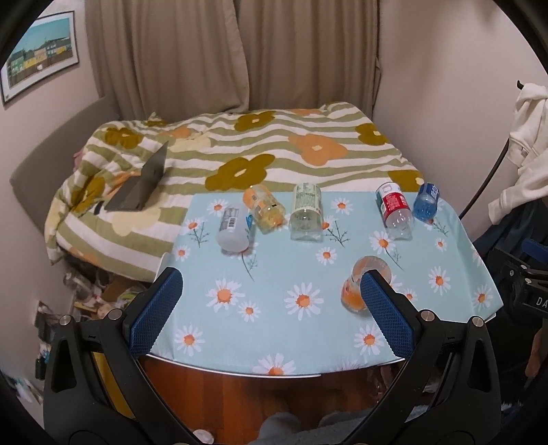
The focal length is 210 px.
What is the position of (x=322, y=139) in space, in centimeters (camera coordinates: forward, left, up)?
(106.3, -26.6, 37.5)

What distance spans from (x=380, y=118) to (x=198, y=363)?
5.518 feet

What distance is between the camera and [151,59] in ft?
3.575

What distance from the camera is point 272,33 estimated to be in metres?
1.073

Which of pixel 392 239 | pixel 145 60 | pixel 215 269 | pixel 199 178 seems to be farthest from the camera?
pixel 145 60

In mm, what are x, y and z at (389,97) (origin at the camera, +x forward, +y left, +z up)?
(1139, -802, 770)

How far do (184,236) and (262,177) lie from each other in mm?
460

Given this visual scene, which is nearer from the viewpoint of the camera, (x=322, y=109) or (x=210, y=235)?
(x=210, y=235)

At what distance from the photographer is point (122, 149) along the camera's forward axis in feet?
3.116

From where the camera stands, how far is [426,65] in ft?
2.230

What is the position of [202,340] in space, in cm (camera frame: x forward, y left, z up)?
(27.6, 11.2, -20.8)

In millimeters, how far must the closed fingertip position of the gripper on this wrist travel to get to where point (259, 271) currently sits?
251

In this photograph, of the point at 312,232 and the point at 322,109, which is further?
the point at 322,109

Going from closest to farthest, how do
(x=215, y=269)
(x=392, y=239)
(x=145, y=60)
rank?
(x=215, y=269) → (x=392, y=239) → (x=145, y=60)

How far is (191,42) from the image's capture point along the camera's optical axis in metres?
1.027

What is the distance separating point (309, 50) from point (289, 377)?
1681 mm

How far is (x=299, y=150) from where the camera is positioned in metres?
0.961

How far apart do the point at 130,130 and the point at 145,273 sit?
0.950 m

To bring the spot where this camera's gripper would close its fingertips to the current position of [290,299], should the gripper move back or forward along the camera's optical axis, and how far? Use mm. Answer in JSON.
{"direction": "forward", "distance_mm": 197}

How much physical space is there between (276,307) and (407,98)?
1.310 metres

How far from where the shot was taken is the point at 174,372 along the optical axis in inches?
29.02

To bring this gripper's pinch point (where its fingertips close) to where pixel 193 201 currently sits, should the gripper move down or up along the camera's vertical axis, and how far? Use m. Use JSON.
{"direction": "up", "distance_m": 0.056}

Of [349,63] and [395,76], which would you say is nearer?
[395,76]

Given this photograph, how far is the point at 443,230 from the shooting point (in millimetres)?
401

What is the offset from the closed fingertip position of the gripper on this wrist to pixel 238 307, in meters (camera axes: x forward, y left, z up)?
(0.189, 0.057, -0.128)

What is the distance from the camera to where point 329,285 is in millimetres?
341

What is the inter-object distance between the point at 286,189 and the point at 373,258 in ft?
1.727
